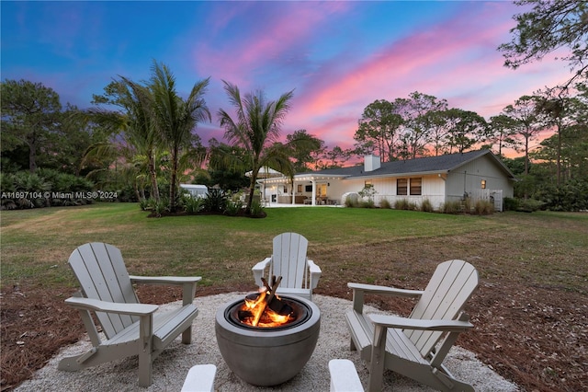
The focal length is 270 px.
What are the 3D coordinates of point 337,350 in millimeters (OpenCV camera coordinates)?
(408, 1438, 2516)

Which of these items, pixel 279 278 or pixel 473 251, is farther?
pixel 473 251

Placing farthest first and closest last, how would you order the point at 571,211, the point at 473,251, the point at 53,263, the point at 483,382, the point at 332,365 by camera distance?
the point at 571,211 > the point at 473,251 > the point at 53,263 > the point at 483,382 > the point at 332,365

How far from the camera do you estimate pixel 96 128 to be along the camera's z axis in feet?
63.3

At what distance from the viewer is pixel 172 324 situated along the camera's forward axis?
2.16m

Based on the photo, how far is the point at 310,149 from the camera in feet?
42.4

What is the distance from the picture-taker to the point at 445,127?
31641mm

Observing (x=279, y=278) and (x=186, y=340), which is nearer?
(x=279, y=278)

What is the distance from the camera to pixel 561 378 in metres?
2.15

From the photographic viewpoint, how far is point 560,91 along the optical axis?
5.55 meters

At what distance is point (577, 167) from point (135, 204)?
4386 cm

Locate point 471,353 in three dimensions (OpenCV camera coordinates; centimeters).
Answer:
(164, 145, 248)

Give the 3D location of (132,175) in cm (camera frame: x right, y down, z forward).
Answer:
(-1083, -139, 1808)

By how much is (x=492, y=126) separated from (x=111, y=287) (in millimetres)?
36894

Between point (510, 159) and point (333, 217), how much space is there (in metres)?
34.7

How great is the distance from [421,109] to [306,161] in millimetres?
16040

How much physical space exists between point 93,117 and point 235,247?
10250mm

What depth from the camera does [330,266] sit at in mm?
5355

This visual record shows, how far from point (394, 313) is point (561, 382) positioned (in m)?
1.50

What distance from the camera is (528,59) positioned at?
17.9ft

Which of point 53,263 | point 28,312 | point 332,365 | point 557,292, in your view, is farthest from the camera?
point 53,263

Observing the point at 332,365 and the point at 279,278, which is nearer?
the point at 332,365

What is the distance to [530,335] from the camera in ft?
9.23
